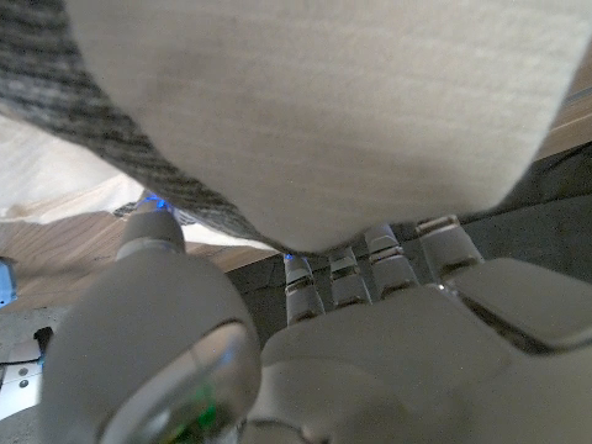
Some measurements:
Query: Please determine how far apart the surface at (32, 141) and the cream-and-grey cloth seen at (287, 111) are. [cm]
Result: About 12.6 centimetres, straight-line.
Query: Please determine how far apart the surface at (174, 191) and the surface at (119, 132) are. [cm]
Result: About 2.1 centimetres, straight-line.
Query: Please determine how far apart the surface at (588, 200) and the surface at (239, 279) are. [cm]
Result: About 92.2 centimetres, straight-line.
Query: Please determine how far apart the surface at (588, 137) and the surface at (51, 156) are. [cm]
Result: About 68.3 centimetres, straight-line.
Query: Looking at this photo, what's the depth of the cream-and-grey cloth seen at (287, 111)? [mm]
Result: 65 millimetres, roughly.
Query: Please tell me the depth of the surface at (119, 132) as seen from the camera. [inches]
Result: The surface at (119, 132) sits about 2.9 inches away.
